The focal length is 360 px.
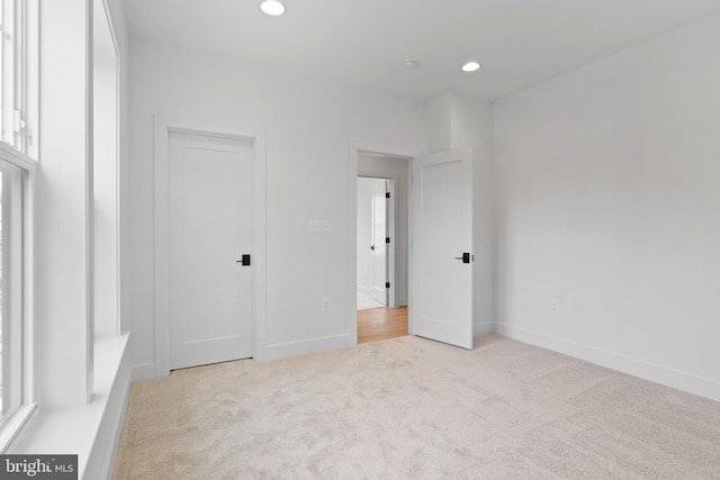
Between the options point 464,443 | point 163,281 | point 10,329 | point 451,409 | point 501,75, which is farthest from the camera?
point 501,75

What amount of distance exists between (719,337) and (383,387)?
2.42 m

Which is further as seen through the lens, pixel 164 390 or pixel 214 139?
pixel 214 139

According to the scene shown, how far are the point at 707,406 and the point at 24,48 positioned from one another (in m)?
4.14

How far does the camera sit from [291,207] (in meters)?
3.47

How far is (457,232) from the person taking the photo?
380 cm

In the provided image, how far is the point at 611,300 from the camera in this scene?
3203mm

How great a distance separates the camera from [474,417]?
90.3 inches

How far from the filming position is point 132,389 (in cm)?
269

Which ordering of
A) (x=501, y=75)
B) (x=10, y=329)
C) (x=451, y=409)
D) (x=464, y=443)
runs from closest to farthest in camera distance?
1. (x=10, y=329)
2. (x=464, y=443)
3. (x=451, y=409)
4. (x=501, y=75)

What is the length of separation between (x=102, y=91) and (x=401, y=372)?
2912 mm

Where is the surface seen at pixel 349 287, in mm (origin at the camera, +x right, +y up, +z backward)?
(-111, -489, -3775)

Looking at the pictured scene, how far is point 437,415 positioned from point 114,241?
2298 mm

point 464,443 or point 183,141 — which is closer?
point 464,443

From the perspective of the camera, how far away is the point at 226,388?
8.93 feet

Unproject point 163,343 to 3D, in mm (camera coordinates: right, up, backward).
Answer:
(-1582, -834, -2938)

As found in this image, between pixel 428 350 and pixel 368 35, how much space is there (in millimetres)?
2887

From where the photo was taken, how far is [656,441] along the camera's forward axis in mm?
2055

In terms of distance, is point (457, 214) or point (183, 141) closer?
point (183, 141)

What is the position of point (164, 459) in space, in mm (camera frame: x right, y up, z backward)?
(-999, -1122, -1865)

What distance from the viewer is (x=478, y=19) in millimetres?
2639

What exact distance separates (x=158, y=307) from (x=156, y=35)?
213cm

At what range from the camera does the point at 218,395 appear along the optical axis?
2.61 metres
